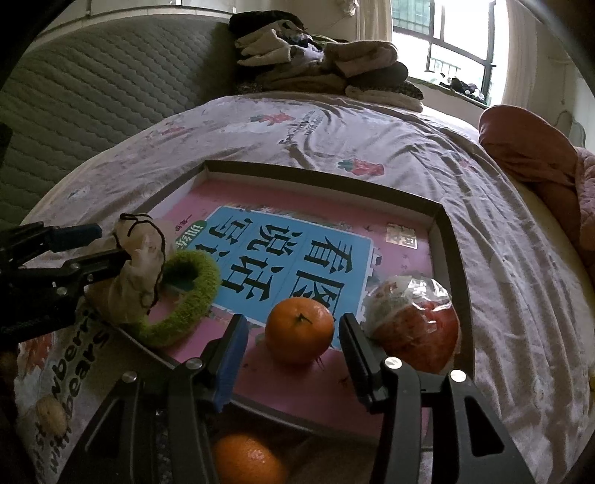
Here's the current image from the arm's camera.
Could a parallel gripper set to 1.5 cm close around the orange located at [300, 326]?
nope
